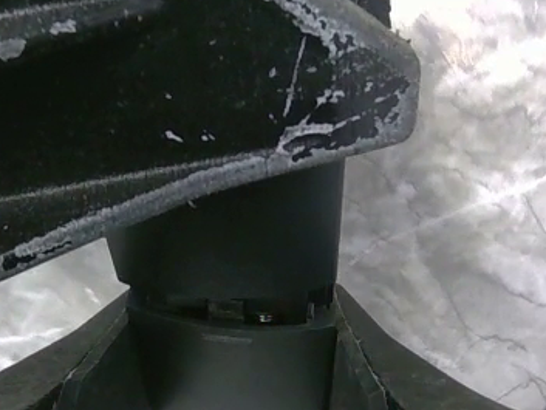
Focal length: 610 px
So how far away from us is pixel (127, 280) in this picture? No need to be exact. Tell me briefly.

Looks like 0.11 m.

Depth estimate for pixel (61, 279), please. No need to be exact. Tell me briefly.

About 0.18 m from the camera.

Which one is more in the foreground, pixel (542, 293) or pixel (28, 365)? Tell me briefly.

That would be pixel (28, 365).

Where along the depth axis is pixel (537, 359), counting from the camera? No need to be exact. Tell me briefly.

About 0.14 m from the camera.

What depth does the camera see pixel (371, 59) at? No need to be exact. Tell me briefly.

0.07 m or so.

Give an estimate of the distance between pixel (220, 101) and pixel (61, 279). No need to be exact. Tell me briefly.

approx 0.13 m

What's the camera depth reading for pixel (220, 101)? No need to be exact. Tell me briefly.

It's 0.07 m away.

